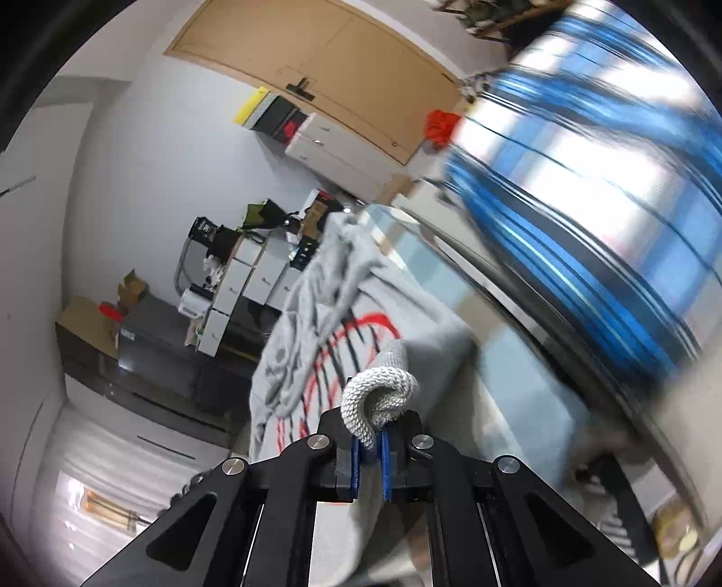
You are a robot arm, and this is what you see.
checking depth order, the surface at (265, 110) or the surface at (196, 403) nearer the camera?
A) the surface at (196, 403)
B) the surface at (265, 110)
B
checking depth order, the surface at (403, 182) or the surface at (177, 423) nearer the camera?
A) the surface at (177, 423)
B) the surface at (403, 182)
B
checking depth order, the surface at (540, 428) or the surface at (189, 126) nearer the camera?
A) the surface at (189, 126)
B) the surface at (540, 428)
B
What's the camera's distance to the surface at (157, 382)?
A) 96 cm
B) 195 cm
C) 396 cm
B
